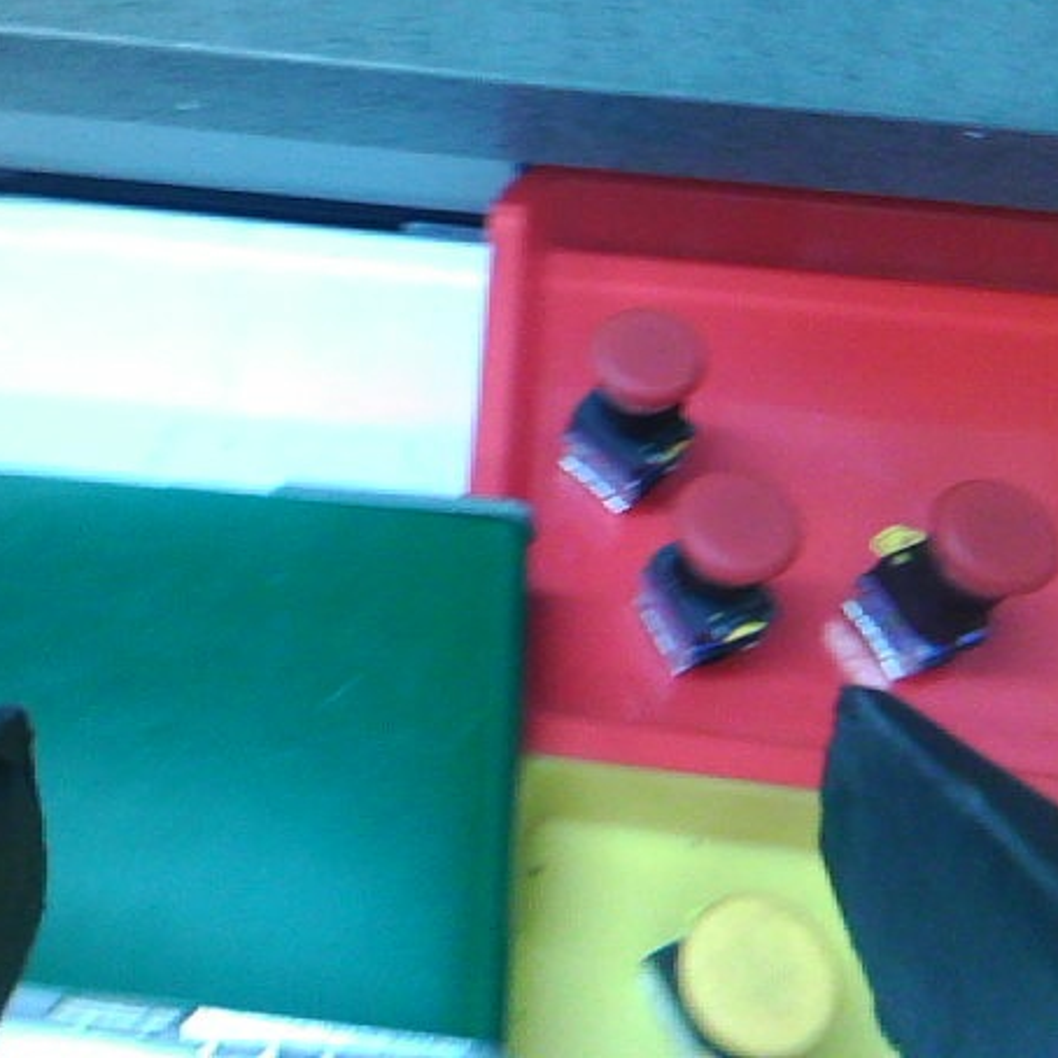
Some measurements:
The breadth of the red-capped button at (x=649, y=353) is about 3.6 centimetres.
